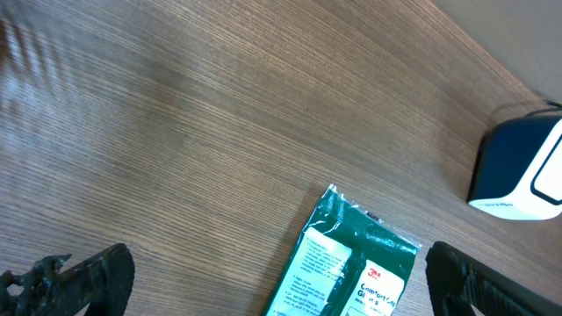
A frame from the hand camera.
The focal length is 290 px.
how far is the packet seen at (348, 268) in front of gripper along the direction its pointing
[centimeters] around 13 cm
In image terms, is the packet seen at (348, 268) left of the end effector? no
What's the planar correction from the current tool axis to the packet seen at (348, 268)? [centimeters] right: 6 cm, down: 14 cm
